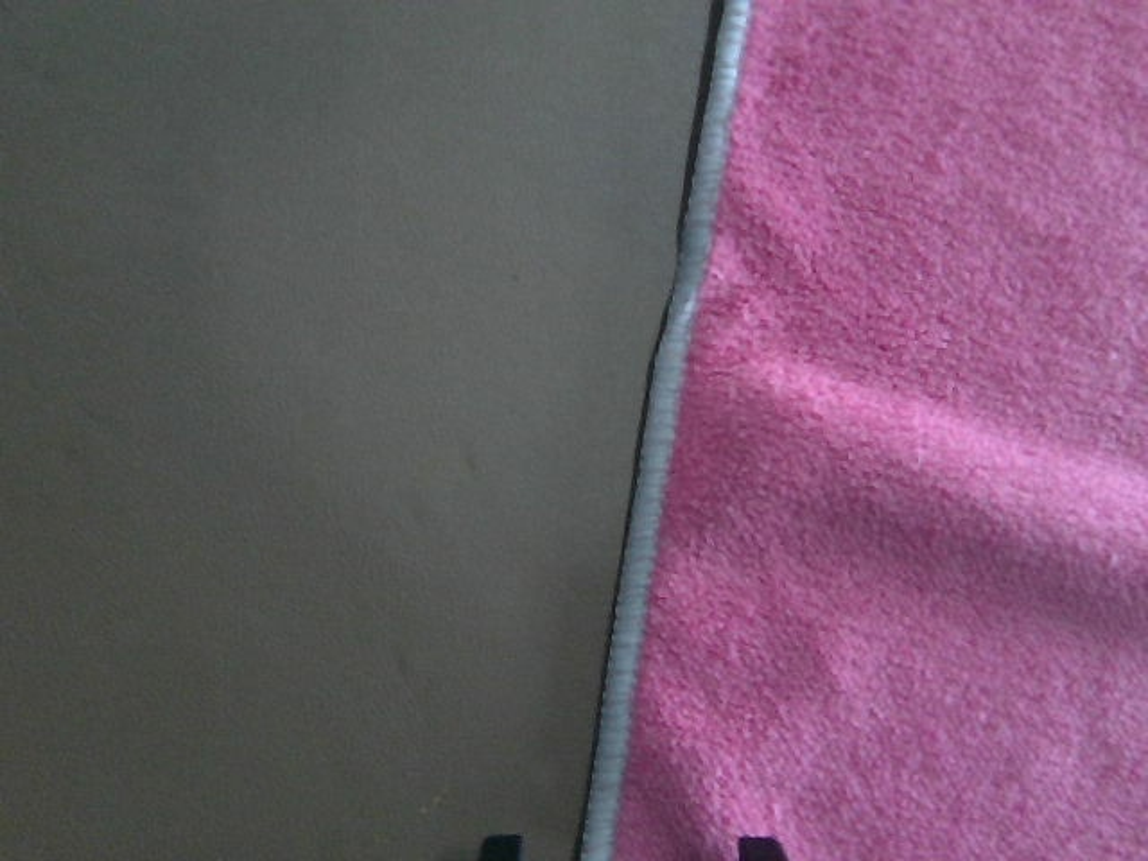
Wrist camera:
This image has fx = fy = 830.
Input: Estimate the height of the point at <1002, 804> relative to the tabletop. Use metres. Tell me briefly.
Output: Its height is 0.000 m.
